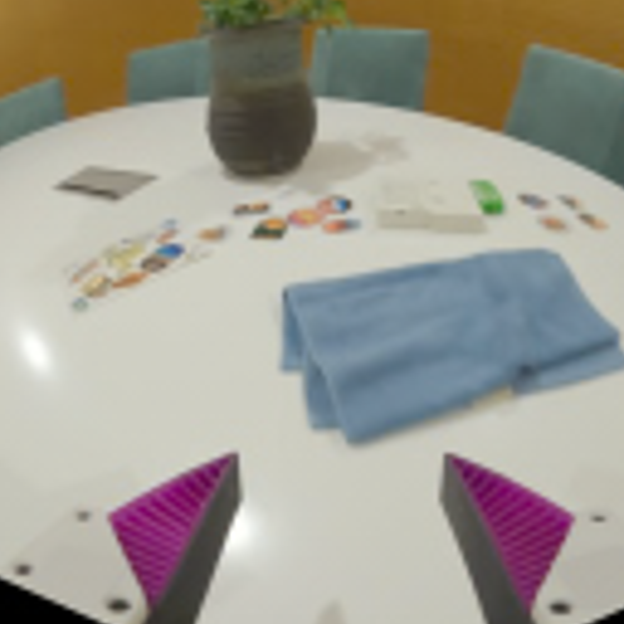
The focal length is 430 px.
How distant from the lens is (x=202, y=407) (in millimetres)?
372

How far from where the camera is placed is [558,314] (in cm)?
40.0

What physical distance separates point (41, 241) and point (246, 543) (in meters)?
0.657

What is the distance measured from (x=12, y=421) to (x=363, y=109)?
1.105 metres

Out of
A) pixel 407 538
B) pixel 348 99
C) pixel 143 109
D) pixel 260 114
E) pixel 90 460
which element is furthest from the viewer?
pixel 348 99

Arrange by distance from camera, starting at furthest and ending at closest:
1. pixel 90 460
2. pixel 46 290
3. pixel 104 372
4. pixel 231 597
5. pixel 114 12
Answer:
1. pixel 114 12
2. pixel 46 290
3. pixel 104 372
4. pixel 90 460
5. pixel 231 597

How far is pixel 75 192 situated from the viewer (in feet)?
2.676

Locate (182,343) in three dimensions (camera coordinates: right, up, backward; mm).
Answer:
(-137, -34, -437)

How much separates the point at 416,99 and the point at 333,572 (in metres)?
1.522

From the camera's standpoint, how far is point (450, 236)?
55.8 cm

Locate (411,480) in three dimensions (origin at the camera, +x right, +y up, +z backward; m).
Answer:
(0.075, -0.130, -0.304)

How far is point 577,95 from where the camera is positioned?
96.7 centimetres

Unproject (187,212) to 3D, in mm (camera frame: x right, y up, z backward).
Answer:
(-205, 162, -667)

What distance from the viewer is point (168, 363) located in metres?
0.416

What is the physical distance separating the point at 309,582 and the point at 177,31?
3516mm

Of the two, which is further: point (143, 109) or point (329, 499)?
point (143, 109)

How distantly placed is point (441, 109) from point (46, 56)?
10.511ft

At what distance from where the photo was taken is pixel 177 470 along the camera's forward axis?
1.059ft

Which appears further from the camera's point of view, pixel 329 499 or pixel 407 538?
pixel 329 499

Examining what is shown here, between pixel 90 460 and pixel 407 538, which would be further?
pixel 90 460

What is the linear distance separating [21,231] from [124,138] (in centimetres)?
53.4

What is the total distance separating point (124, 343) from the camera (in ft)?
1.445

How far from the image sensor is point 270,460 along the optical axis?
32.7cm
